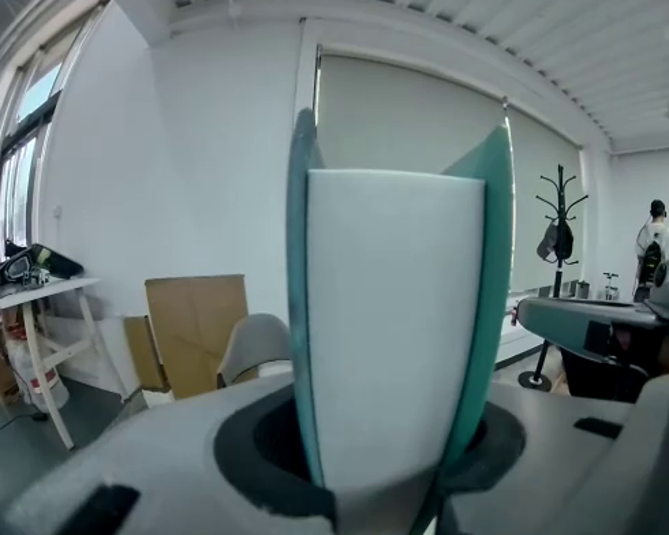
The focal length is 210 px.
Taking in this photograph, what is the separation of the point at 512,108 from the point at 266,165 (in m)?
2.412

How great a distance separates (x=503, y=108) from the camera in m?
1.291

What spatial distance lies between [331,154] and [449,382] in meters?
1.433

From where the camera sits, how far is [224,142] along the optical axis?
3.343ft

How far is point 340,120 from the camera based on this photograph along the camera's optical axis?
1.225m

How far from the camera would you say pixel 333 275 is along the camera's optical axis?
5.3 centimetres

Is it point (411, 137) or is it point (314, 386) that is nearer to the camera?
point (314, 386)

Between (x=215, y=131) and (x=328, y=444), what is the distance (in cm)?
144.3

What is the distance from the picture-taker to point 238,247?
110.7 centimetres

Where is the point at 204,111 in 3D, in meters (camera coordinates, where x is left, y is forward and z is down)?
(0.808, 0.971, -0.916)

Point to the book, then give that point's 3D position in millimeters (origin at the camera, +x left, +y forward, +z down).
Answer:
(393,314), at (-16, 54, 13)

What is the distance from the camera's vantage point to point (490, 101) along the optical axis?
1.273 metres

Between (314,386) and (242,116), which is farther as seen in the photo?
(242,116)

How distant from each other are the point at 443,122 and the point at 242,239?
1684 millimetres

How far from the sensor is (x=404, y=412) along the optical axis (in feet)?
0.204

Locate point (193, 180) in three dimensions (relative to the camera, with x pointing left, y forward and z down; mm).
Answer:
(815, 1032, -484)

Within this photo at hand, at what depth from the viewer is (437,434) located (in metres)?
0.063

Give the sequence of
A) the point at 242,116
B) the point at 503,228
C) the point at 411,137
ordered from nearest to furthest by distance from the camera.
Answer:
1. the point at 503,228
2. the point at 242,116
3. the point at 411,137
